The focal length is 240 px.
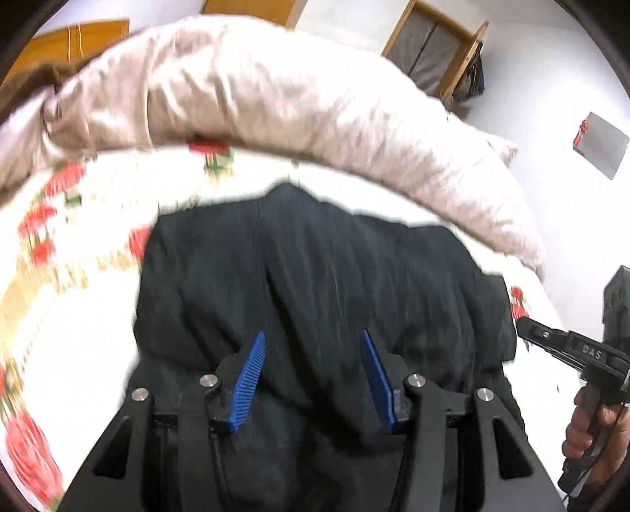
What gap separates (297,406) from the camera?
0.160 metres

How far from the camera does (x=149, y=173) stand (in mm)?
324

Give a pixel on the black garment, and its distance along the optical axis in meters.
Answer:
(315, 275), 0.190 meters

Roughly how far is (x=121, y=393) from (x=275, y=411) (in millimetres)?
138

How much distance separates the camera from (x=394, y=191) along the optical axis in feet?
1.914

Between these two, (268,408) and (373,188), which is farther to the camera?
(373,188)

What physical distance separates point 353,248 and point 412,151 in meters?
0.430

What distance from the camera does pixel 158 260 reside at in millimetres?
173

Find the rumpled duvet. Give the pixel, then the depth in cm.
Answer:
(275, 98), 38.4 cm

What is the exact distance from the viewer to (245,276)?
0.612ft

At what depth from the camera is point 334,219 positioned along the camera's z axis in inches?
8.93

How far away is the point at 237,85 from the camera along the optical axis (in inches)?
13.54

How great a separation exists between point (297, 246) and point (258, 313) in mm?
63

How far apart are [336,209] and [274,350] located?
0.493ft

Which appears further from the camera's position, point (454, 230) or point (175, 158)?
point (454, 230)

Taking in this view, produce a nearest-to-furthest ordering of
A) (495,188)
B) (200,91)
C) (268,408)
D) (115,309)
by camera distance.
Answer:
(268,408), (115,309), (200,91), (495,188)

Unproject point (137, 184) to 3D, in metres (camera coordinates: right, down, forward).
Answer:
(-0.282, -0.141, 0.300)

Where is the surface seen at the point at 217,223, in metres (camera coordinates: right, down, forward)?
(-0.086, -0.043, 0.207)

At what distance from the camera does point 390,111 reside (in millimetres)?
461

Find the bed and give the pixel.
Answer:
(79,315)
